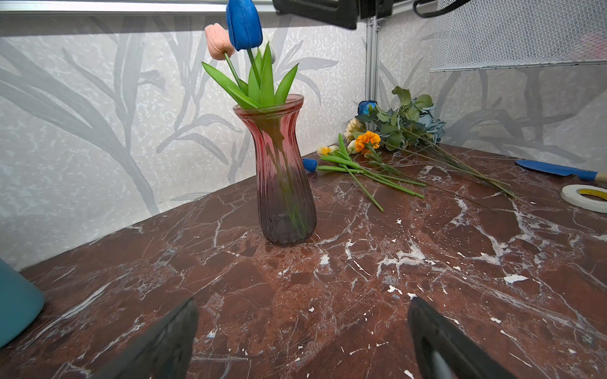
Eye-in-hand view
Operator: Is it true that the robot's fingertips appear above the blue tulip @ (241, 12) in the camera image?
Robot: no
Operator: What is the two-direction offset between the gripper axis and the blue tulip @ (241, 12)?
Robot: left by 54 millimeters and up by 137 millimeters
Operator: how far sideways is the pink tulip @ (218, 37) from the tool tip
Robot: left by 106 millimeters
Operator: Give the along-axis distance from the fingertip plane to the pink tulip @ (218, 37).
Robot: 272 millimeters
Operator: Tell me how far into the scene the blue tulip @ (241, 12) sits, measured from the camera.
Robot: 199 millimeters
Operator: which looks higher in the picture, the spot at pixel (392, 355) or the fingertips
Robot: the fingertips
